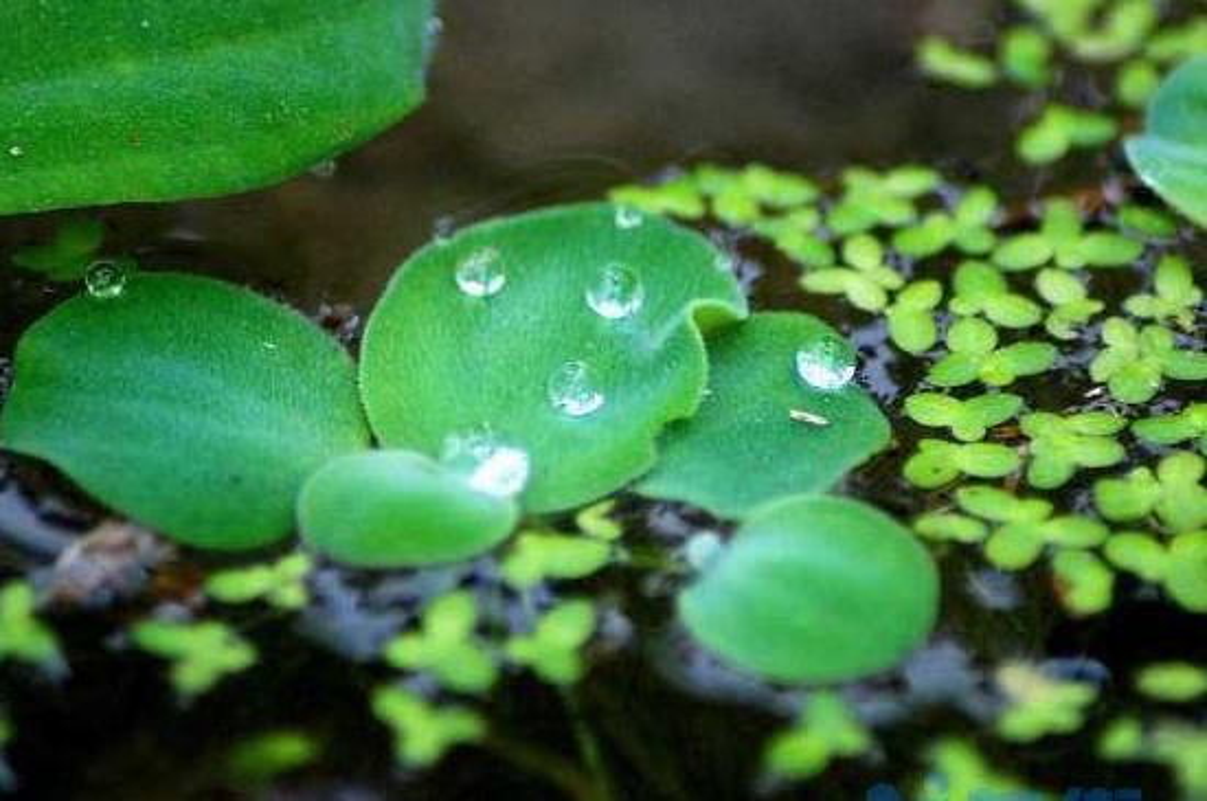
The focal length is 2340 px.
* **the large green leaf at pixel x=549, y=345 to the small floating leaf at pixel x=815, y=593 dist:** 1.0 inches.
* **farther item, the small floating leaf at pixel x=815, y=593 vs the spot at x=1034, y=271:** The spot at x=1034, y=271.
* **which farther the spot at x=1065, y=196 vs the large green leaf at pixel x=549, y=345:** The spot at x=1065, y=196.
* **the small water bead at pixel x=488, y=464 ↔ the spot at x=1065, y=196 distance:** 2.2 inches.
